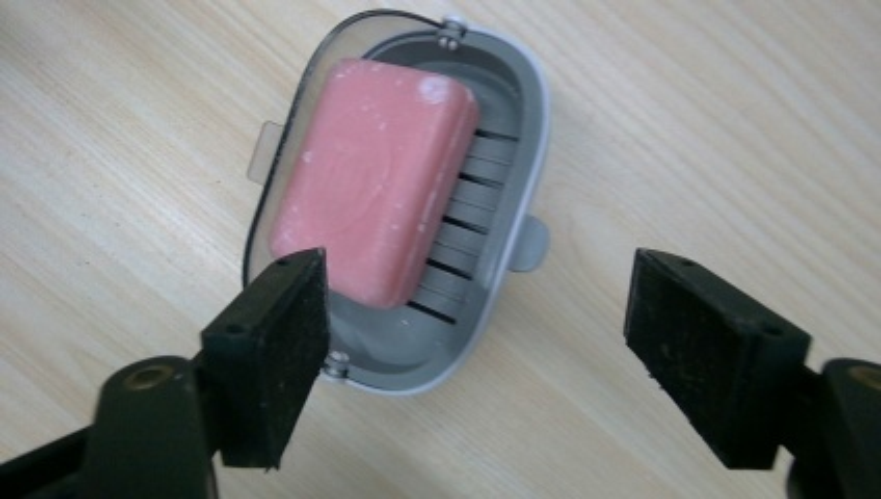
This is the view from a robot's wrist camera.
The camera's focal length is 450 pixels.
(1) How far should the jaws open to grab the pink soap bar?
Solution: The pink soap bar: about 2 inches.
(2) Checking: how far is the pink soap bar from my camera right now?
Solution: 6 inches or so.
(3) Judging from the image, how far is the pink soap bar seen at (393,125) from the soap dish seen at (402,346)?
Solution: Best guess: 3 inches.
